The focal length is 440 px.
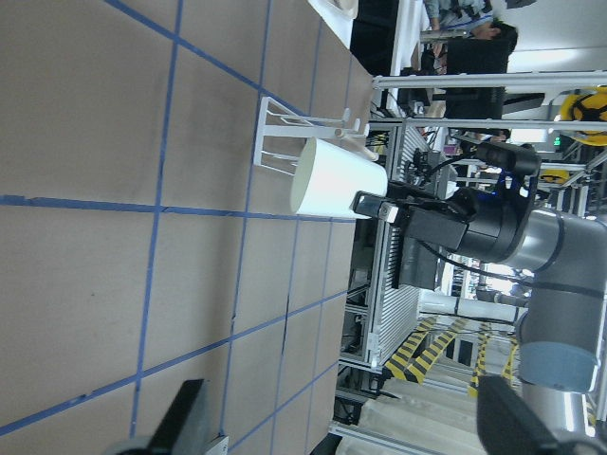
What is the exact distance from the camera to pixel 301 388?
121.7 cm

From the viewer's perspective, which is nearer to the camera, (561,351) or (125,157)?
(561,351)

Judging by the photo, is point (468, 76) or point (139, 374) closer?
point (139, 374)

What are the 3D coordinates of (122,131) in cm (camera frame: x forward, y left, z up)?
(54.9, 22.9, 12.2)

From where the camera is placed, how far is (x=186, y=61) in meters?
0.637

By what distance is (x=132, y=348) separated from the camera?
61.1 cm

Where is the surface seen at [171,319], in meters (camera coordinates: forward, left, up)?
(0.678, 0.208, -0.140)

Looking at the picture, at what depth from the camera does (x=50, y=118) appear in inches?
18.15

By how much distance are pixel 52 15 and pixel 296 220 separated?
68.2 cm

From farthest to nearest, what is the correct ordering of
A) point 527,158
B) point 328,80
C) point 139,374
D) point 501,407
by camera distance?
1. point 328,80
2. point 139,374
3. point 527,158
4. point 501,407

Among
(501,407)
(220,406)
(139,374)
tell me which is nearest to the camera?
(501,407)

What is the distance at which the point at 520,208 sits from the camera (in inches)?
15.90

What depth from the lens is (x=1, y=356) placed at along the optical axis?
1.453 feet

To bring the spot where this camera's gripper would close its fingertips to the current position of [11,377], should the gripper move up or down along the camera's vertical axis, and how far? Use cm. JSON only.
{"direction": "down", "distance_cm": 9.7}

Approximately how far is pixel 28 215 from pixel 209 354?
1.395ft

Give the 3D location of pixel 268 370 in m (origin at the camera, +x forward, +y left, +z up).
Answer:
(1.013, 0.086, -0.325)

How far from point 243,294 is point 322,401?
2.306 ft

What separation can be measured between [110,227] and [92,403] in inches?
8.89

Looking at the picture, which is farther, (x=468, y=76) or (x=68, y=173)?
(x=468, y=76)

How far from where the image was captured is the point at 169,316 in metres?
0.675

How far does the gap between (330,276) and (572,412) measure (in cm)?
90.3

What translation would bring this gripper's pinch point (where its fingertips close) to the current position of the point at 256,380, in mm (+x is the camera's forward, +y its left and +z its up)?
(805, 121, -275)

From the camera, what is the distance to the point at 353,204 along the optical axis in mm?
413

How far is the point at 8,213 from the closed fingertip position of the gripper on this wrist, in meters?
0.416

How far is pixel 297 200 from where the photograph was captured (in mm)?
408

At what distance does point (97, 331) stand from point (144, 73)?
335mm

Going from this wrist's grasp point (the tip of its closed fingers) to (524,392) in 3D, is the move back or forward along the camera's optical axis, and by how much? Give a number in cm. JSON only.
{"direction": "forward", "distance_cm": 31.2}
